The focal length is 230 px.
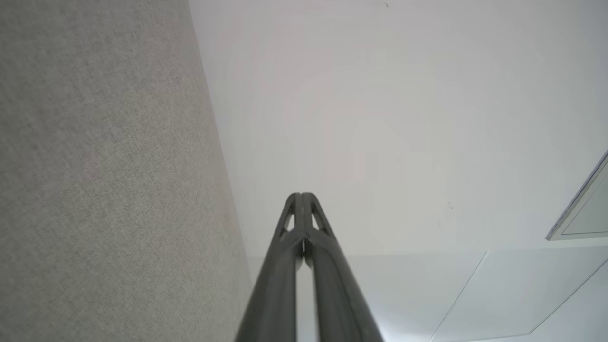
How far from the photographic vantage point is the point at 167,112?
24.0 cm

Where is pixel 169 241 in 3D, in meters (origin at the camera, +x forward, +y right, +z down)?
(0.235, -0.136, 0.083)

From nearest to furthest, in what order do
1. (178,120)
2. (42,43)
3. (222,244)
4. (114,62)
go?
(42,43)
(114,62)
(178,120)
(222,244)

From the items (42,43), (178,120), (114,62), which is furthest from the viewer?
(178,120)

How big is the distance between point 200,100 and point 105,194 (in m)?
0.187

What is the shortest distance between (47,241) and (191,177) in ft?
0.518

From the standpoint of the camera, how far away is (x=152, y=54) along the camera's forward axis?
21.9 centimetres

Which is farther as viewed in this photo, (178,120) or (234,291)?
(234,291)

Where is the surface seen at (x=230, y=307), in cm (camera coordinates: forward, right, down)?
(40.1, -12.6, 25.8)

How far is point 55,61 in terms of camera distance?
13.2 cm

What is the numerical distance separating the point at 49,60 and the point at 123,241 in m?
0.133

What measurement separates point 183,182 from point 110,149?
9.9cm

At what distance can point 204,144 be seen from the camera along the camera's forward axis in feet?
1.069

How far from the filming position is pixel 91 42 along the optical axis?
0.156 m

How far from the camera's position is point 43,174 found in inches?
4.94

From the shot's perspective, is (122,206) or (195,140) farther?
(195,140)

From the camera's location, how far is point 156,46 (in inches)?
8.91

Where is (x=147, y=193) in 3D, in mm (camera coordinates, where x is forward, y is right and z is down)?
(207, -139, 30)

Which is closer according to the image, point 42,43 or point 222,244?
point 42,43

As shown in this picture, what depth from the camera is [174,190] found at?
0.247 meters

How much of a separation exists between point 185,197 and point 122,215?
0.087 meters

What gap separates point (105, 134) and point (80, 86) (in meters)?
0.034

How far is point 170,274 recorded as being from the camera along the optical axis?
235 millimetres
